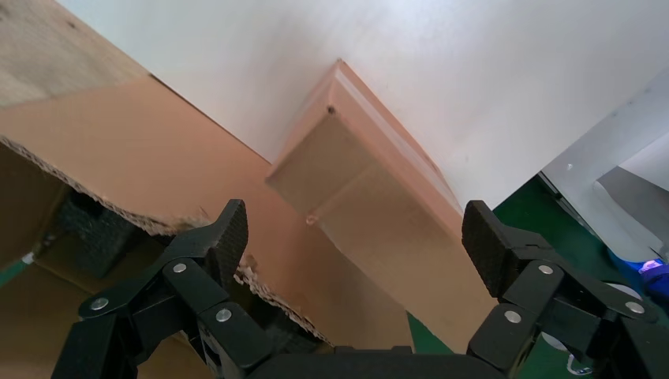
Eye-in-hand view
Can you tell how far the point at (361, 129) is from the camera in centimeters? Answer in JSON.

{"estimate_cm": 17.8}

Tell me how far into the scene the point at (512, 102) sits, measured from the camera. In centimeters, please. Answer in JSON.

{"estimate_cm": 40.4}

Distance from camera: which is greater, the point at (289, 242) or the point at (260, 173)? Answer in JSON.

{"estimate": "point at (260, 173)"}

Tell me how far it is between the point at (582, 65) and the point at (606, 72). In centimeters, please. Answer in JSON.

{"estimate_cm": 2.9}

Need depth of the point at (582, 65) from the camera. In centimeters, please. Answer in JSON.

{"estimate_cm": 38.5}

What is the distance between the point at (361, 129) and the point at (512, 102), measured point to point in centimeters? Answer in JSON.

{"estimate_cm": 30.8}

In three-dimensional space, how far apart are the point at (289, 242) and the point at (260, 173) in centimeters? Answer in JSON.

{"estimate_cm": 10.9}

